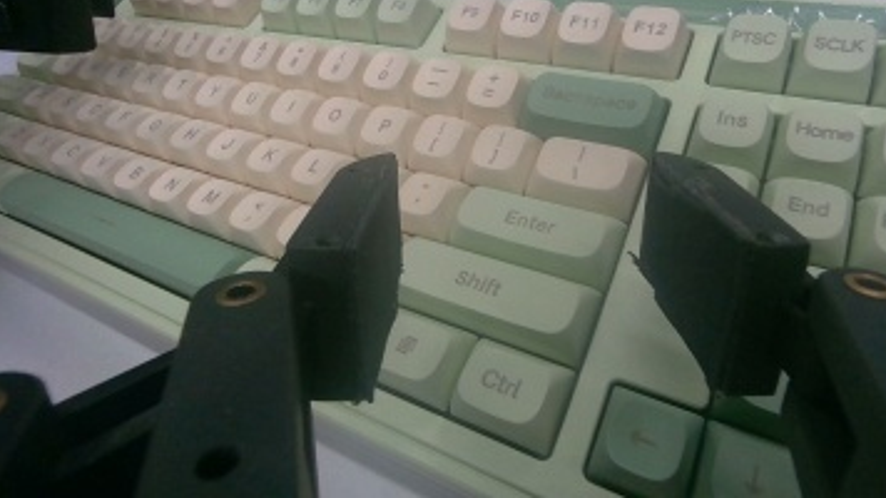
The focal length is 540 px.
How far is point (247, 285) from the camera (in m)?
0.071
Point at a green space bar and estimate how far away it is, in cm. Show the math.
Position in the image: (145, 242)
Opposite edges: (112, 263), (133, 207)
Span in pixels = sqrt((133 - 112)^2 + (263 - 207)^2) = 60 px
True span: about 1.8 cm
Distance from the camera = focal length * true span / span in pixels = 540 * 1.8 / 60 = 16.2 cm
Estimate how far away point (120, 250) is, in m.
0.161
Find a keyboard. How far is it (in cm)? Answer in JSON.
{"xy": [153, 150], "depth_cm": 18.7}
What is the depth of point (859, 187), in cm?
11.7
